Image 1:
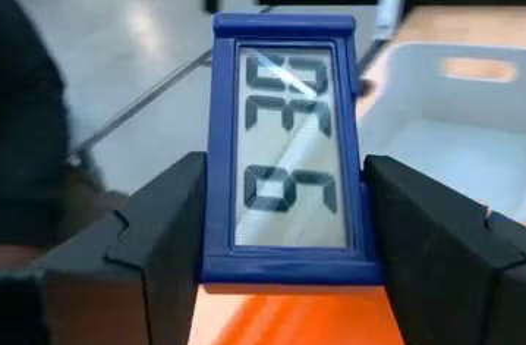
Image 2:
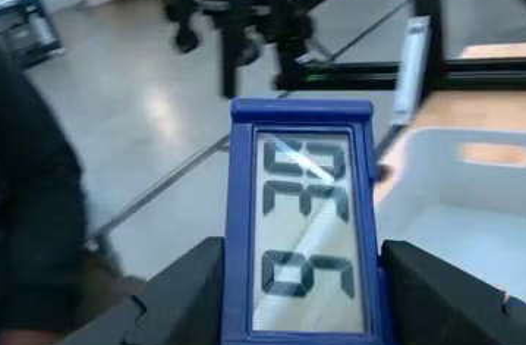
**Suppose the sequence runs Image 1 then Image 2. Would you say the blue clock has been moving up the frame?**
no

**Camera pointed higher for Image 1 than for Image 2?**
no

